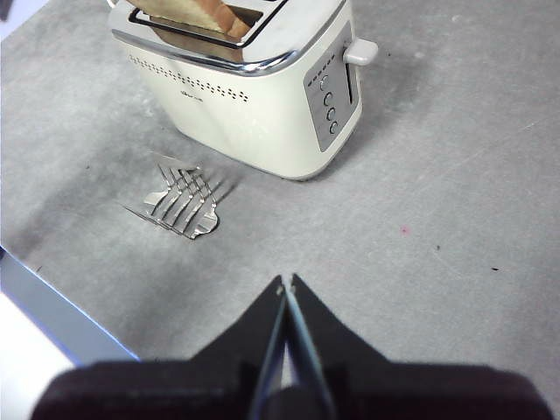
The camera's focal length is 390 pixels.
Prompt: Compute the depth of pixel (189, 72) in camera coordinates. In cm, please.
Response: Looks like 37.6 cm.

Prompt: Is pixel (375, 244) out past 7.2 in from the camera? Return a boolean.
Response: true

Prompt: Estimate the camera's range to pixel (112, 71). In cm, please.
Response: Close to 68.7 cm.

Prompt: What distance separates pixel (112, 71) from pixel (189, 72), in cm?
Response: I get 39.0 cm.

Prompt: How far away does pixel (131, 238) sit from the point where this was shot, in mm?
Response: The camera is 494 mm from pixel (131, 238).

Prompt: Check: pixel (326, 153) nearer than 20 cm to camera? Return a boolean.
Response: false

